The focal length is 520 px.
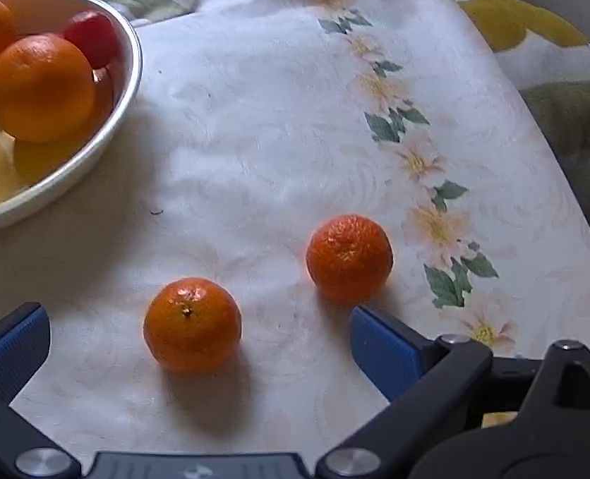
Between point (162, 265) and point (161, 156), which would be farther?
point (161, 156)

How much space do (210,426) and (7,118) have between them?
17.2 centimetres

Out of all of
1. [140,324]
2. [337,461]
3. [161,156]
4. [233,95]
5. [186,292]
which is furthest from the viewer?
[233,95]

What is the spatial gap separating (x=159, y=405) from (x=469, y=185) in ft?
0.60

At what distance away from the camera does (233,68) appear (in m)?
0.30

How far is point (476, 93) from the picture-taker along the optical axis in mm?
296

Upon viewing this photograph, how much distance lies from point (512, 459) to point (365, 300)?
0.17 m

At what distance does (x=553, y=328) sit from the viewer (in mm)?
220

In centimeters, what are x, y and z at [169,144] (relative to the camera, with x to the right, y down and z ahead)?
(-6.4, -4.9, 26.4)

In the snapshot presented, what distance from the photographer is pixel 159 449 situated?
184mm

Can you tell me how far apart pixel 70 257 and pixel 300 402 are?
11.9cm

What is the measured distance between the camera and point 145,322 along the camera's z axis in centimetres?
19.2

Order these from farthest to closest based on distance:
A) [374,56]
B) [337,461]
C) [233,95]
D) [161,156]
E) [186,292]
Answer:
[374,56]
[233,95]
[161,156]
[186,292]
[337,461]

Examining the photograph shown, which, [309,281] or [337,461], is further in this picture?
[309,281]

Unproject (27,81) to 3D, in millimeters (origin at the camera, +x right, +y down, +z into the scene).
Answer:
(-124, -74, 216)

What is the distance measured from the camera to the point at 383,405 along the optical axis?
20.3cm

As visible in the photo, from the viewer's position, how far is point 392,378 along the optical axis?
0.11m

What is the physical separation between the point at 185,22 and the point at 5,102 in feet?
0.54

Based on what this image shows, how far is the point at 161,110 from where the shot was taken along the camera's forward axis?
0.28m

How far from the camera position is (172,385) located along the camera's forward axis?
0.651 ft

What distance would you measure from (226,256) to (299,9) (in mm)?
207

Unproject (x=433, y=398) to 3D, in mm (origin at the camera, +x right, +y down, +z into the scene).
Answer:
(22, 25, 78)

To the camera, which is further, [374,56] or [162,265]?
[374,56]
